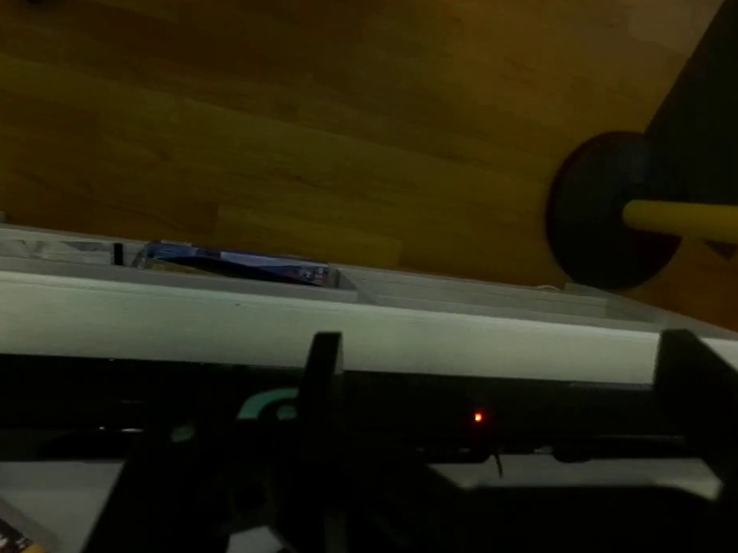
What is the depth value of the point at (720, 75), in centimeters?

~129.2 cm.

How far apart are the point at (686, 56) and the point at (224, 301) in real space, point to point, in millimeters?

~1247 mm.

